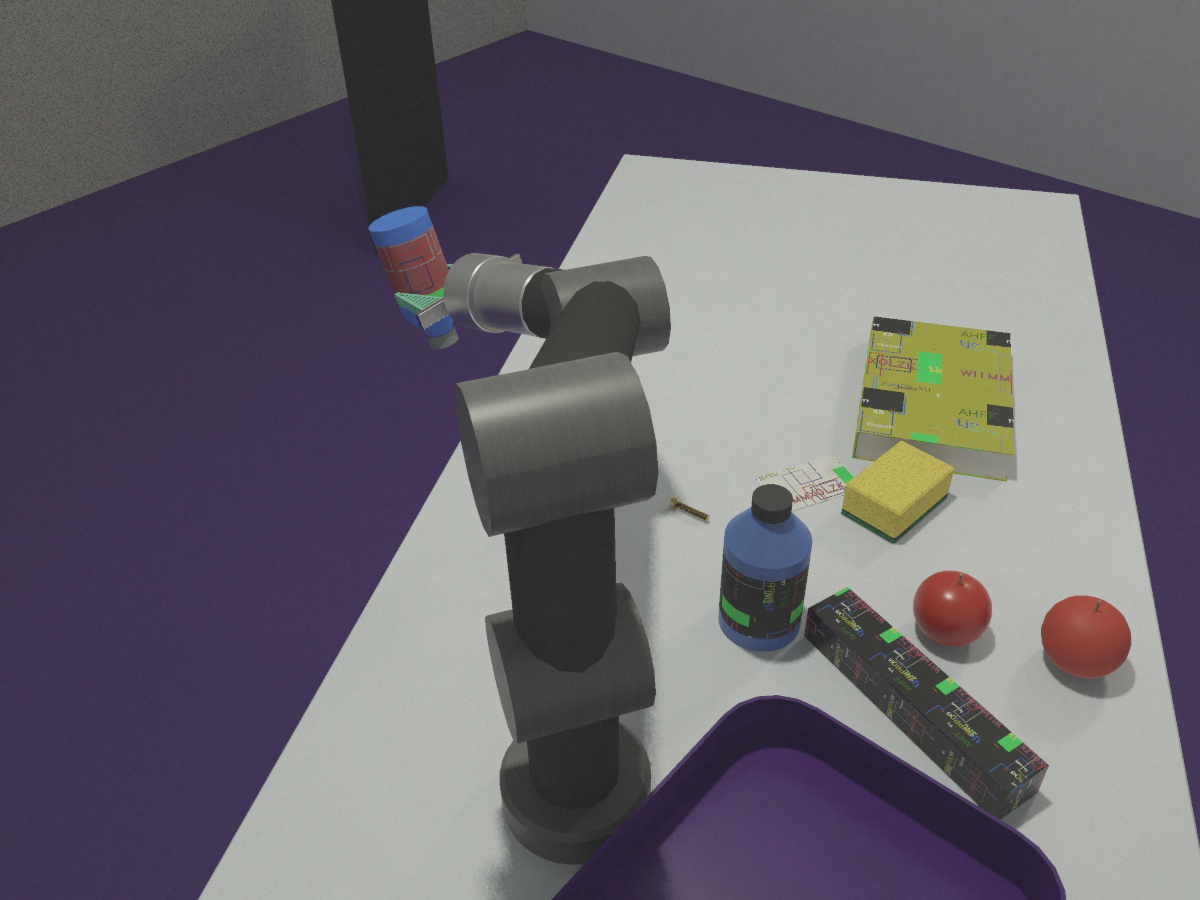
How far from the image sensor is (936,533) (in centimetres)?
95.0

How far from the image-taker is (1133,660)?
83.6 centimetres

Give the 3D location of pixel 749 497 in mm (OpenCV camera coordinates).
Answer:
(139, 44, 992)

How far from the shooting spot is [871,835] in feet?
2.37

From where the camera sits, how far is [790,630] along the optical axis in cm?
84.5

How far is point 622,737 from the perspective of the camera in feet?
2.46

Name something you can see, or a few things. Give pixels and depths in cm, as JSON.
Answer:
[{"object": "bolt", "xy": [693, 511], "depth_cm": 96.8}]

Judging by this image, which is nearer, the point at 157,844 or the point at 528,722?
the point at 528,722

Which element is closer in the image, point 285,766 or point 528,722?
point 528,722

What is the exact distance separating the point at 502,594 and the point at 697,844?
0.28 metres

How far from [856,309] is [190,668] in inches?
58.28

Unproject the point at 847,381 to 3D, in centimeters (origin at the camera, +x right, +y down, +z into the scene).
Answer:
(26.2, -7.3, 113.0)

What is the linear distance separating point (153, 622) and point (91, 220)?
1.93 m

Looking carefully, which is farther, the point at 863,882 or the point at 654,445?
the point at 863,882

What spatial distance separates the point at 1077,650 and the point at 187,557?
6.391 ft

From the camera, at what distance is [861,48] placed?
385.8 cm

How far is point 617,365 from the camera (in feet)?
1.76

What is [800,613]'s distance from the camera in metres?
0.85
